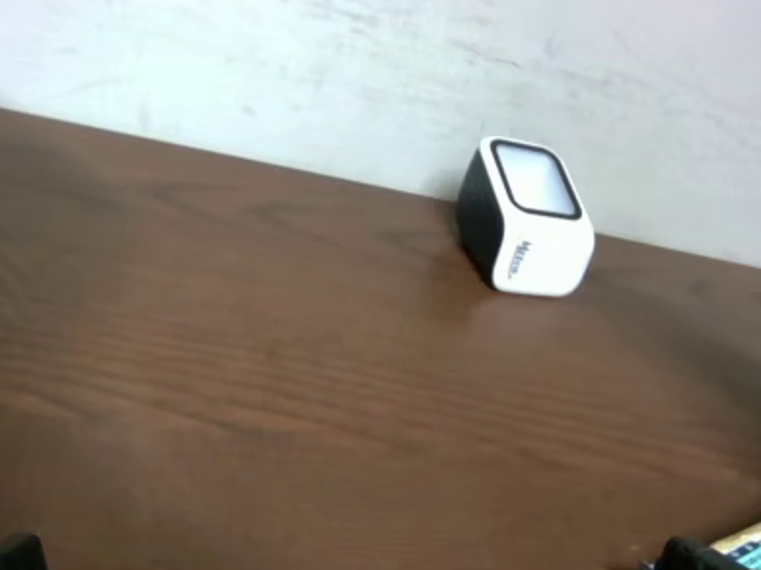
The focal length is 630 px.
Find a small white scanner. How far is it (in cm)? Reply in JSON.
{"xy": [524, 226], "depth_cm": 48.2}
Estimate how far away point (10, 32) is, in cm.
49.7
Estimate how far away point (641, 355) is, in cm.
49.8
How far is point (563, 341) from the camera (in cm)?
48.1
